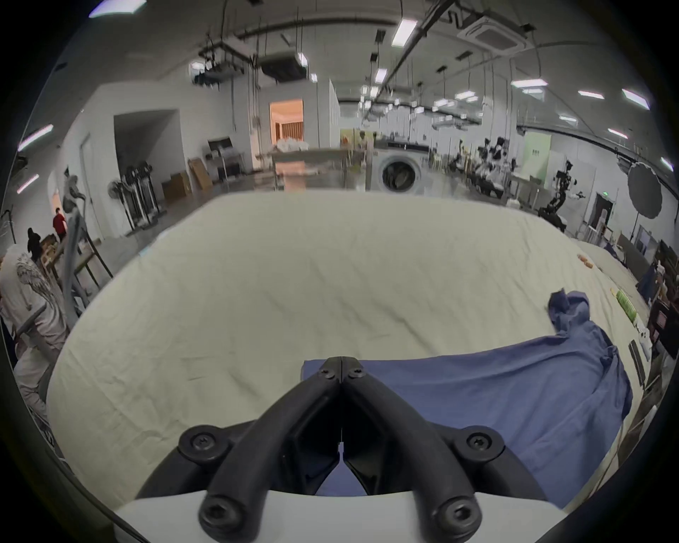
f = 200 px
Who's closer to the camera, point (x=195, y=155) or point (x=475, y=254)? Point (x=475, y=254)
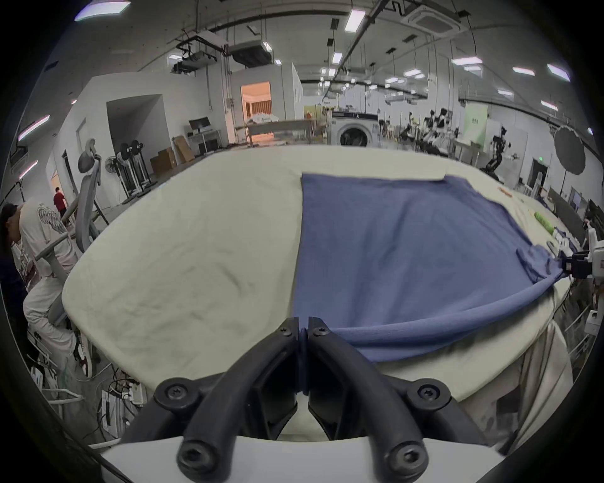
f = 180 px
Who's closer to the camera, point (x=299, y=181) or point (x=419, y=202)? Point (x=419, y=202)
